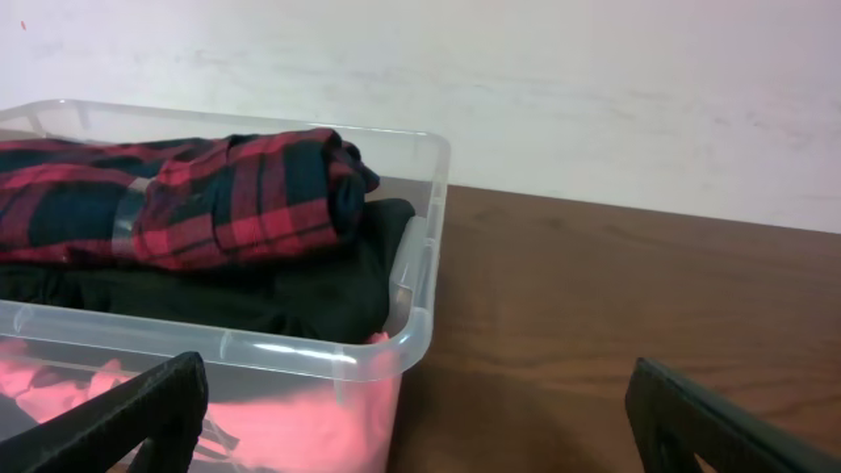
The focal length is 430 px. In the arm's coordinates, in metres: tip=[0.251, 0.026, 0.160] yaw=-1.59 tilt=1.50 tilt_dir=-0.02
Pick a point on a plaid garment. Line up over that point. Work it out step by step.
Plaid garment: at (184, 191)
Where the gripper would land: below the picture
Error right in the picture ≈ -0.126 m
Error up in the picture ≈ 0.145 m
Picture right, in the arm's axes = (cos(yaw), sin(yaw)) = (cos(-1.59), sin(-1.59)) = (-0.019, -1.000)
Picture up, in the arm's axes = (-sin(yaw), cos(yaw)) = (1.000, -0.019)
Move = error right * picture right + error up * picture up = -0.126 * (-0.019, -1.000) + 0.145 * (1.000, -0.019) = (0.147, 0.123) m
Goal = tip + move = (0.251, 0.026) + (0.147, 0.123) = (0.398, 0.149) m
Length of the move = sqrt(0.147^2 + 0.123^2) = 0.192 m
Lined up before moving (within 0.02 m)? 0.192 >= 0.02, so no
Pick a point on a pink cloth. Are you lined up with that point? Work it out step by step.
Pink cloth: at (329, 414)
Where the gripper would land: below the picture
Error right in the picture ≈ -0.039 m
Error up in the picture ≈ 0.066 m
Picture right, in the arm's axes = (cos(yaw), sin(yaw)) = (cos(-1.59), sin(-1.59)) = (-0.019, -1.000)
Picture up, in the arm's axes = (-sin(yaw), cos(yaw)) = (1.000, -0.019)
Move = error right * picture right + error up * picture up = -0.039 * (-0.019, -1.000) + 0.066 * (1.000, -0.019) = (0.067, 0.038) m
Goal = tip + move = (0.251, 0.026) + (0.067, 0.038) = (0.318, 0.064) m
Length of the move = sqrt(0.067^2 + 0.038^2) = 0.077 m
Lined up (within 0.02 m)? 0.077 >= 0.02, so no
